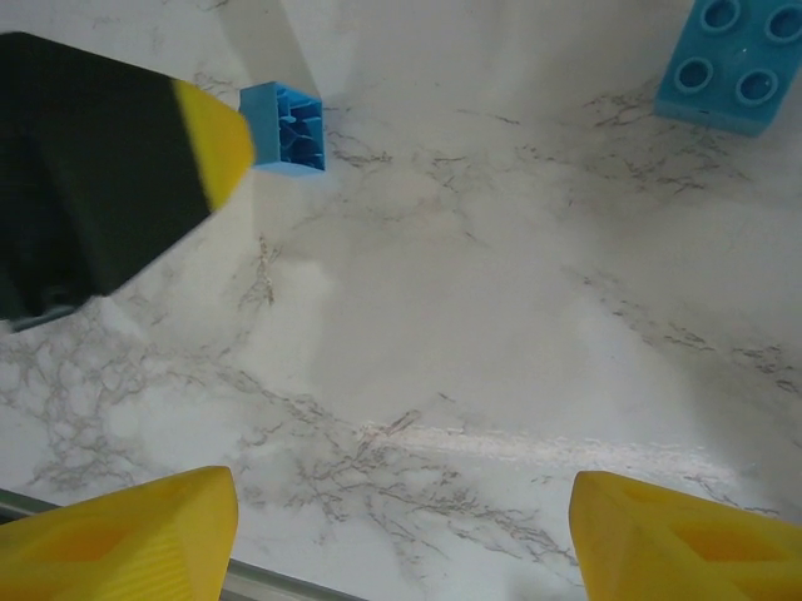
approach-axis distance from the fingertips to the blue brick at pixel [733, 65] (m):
0.08
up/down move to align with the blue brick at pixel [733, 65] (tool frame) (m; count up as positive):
0.08
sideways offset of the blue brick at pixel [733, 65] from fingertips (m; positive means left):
-0.09
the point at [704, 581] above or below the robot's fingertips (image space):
below
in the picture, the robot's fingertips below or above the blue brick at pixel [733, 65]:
below
